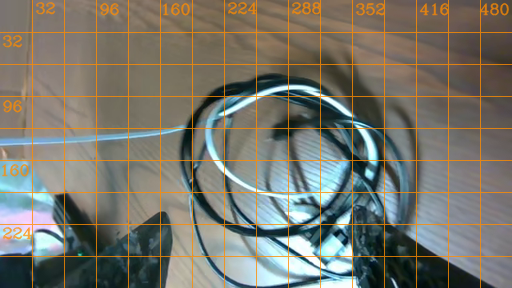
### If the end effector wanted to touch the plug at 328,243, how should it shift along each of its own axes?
2.3 inches to the right, 3.4 inches down and 3.2 inches forward

